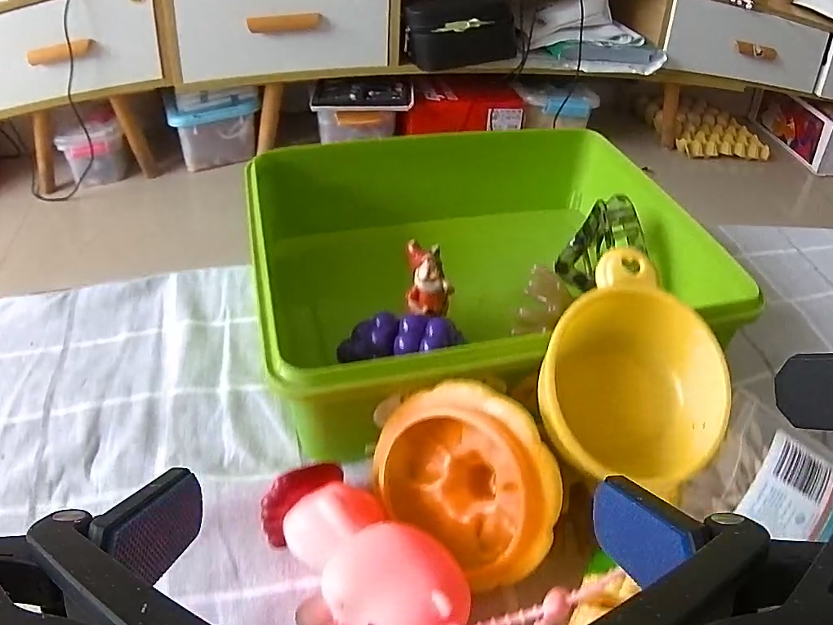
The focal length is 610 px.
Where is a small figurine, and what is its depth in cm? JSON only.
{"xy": [426, 279], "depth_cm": 30.9}
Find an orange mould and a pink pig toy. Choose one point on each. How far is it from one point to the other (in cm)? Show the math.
Orange mould: pixel (469, 483), depth ≈ 24.7 cm
Pink pig toy: pixel (396, 585), depth ≈ 18.9 cm
Difference across the image ≈ 3.7 cm
Depth difference = 24.7 - 18.9 = 5.8 cm
Distance = √(difference across the image² + depth difference²) = √(3.7² + 5.8²) = 6.9 cm
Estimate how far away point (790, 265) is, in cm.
42.1
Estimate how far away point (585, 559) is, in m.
0.242
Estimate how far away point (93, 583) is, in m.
0.072
